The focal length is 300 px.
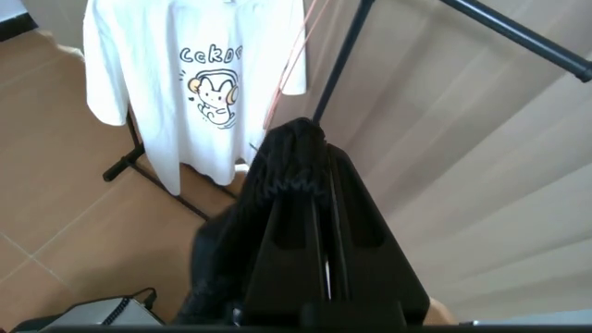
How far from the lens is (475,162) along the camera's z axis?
783mm

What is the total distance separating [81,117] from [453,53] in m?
1.68

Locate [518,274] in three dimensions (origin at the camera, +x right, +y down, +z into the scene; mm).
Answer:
(754, 367, 1014)

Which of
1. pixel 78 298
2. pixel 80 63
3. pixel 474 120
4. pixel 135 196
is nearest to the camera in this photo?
pixel 474 120

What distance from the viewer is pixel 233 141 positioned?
3.205ft

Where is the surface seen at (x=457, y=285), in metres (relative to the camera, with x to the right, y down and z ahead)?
(0.682, 0.502, 1.263)

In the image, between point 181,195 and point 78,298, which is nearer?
point 78,298

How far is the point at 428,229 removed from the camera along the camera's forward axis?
1.10 meters

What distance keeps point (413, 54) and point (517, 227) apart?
59.8cm

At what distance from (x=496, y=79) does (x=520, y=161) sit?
0.23 metres

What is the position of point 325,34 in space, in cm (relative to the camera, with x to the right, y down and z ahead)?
(8.1, -35.3, 81.6)

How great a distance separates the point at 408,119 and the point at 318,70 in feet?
0.98

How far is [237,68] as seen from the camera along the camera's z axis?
30.74 inches

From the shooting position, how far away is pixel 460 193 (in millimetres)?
898

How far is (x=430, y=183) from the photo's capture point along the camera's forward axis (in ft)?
3.00

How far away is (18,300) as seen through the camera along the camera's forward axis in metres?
1.09

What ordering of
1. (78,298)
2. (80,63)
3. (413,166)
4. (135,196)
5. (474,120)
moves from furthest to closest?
(80,63)
(135,196)
(78,298)
(413,166)
(474,120)

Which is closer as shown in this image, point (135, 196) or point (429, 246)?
point (429, 246)

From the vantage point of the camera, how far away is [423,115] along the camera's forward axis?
77.1 cm

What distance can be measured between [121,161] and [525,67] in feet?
5.03

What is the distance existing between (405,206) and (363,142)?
0.897 feet

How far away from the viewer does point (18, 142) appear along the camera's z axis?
1.39m

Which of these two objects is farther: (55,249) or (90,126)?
(90,126)
